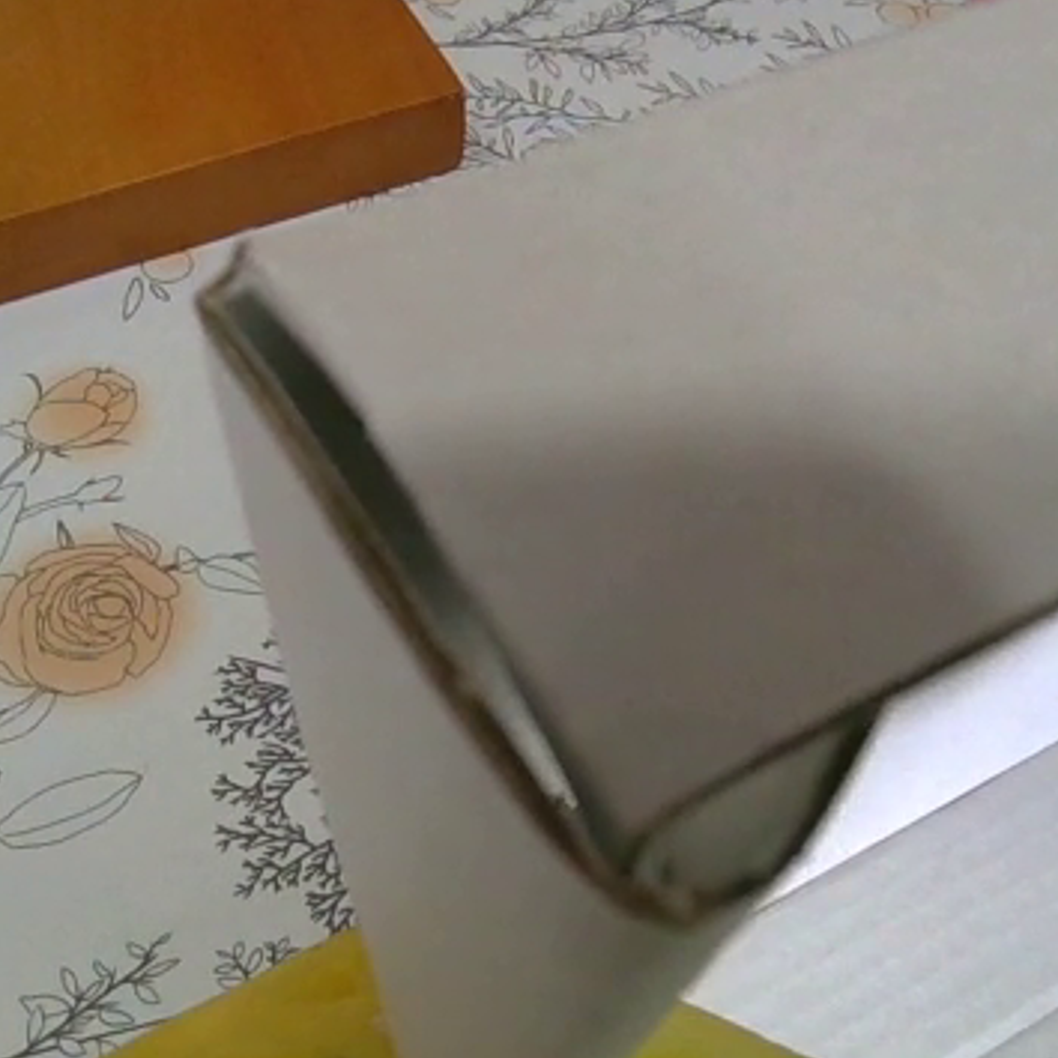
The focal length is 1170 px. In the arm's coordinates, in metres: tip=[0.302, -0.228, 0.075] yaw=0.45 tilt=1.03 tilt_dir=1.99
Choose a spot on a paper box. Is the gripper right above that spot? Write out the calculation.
Paper box: at (656, 443)
Going straight down, the gripper lands at: (454, 992)
Error right in the picture: about 0.006 m
Error up in the picture: about 0.010 m
Picture right, in the arm's axes = (cos(yaw), sin(yaw)) = (cos(0.45), sin(0.45)) = (0.900, 0.435)
Picture up, in the arm's axes = (-sin(yaw), cos(yaw)) = (-0.435, 0.900)
Move = error right * picture right + error up * picture up = 0.006 * (0.900, 0.435) + 0.010 * (-0.435, 0.900) = (0.001, 0.012) m
Target = tip + move = (0.302, -0.228) + (0.001, 0.012) = (0.303, -0.216) m
Distance to move = sqrt(0.001^2 + 0.012^2) = 0.012 m
Lined up (within 0.02 m)? 0.012 < 0.02, so yes
